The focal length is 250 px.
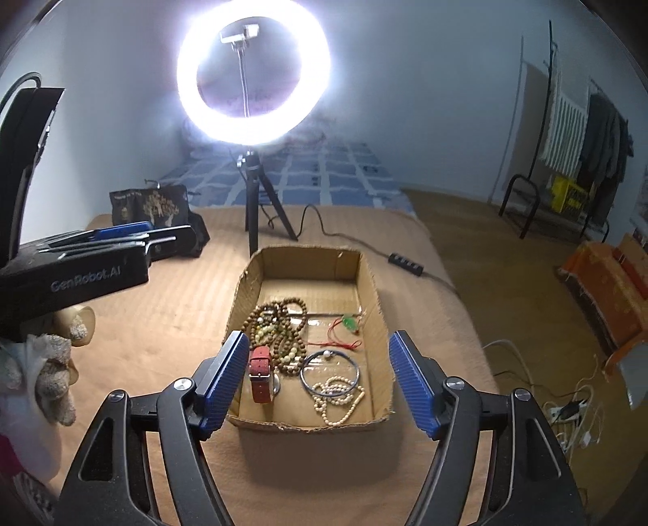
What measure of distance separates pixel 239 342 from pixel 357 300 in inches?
11.26

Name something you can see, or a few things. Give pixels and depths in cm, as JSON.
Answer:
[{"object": "brown blanket", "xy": [170, 307], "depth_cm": 35.2}, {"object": "cardboard box", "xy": [374, 291], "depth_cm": 31.6}]

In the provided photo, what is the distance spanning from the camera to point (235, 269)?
0.43 metres

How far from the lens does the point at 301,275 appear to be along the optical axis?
0.41 m

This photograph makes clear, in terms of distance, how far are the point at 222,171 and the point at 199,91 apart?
0.62 metres

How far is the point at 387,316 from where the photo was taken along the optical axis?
0.36 m

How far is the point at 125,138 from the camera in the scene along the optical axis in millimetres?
612

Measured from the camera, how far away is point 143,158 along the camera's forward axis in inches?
29.85

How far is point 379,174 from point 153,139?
978mm

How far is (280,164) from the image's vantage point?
0.96m

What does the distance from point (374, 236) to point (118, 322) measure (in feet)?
1.76

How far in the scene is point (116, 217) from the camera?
0.41 m

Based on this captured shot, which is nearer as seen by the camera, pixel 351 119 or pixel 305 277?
pixel 305 277

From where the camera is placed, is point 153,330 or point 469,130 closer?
point 153,330

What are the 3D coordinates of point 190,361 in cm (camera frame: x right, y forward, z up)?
(-17.1, 28.3, -12.3)

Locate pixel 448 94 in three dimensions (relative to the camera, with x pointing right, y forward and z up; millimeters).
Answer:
(870, 1198, 1176)

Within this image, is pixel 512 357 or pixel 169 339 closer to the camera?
pixel 169 339

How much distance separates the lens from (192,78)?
0.923 feet
